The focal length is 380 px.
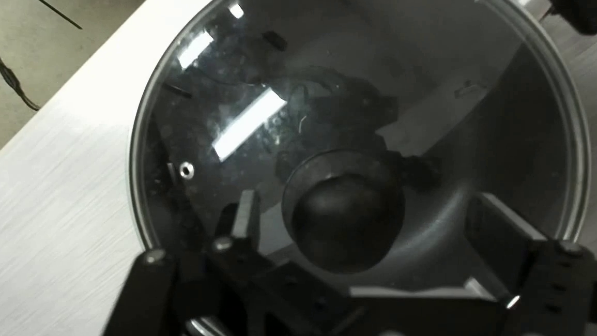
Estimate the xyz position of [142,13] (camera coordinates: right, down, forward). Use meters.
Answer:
(-0.125, -0.124, 0.300)

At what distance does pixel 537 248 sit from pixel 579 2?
0.138 m

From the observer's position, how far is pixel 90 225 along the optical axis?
354 millimetres

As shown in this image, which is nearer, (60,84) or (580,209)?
(580,209)

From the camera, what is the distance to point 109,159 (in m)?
0.334

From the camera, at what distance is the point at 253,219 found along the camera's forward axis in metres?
0.134

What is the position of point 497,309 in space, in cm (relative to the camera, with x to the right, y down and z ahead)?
(4.8, 3.5, 9.4)

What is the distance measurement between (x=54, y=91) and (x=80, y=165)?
3.672ft

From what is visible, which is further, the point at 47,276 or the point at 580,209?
the point at 47,276

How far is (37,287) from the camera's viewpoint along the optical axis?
0.380 m

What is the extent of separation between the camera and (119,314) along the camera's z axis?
8.8cm

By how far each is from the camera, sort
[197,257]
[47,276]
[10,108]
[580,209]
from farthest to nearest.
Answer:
[10,108], [47,276], [580,209], [197,257]

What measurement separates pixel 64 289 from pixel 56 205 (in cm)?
9.0

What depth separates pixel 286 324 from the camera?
0.087 m

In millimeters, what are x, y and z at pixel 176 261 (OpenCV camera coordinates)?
(-35, 27, 108)

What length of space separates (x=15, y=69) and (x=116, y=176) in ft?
4.037

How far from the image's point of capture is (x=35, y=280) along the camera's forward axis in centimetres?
37.8

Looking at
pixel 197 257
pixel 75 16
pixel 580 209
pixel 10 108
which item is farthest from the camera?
pixel 10 108

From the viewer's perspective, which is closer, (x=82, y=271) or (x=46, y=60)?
(x=82, y=271)

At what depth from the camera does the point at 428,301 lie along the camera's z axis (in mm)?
96

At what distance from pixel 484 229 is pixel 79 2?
53.44 inches

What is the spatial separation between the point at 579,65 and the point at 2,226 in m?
0.519

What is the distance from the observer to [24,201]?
0.354m
